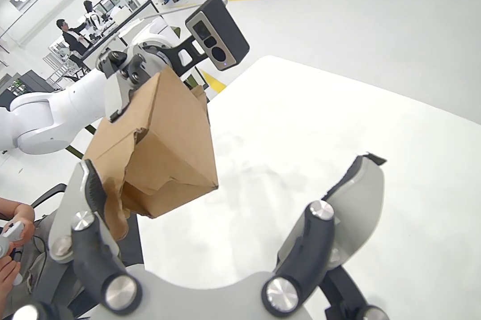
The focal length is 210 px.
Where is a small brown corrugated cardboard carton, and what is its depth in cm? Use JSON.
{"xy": [153, 159], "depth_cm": 14.6}
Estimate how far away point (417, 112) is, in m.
0.321
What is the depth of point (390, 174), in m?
0.296
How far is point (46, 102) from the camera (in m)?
0.397
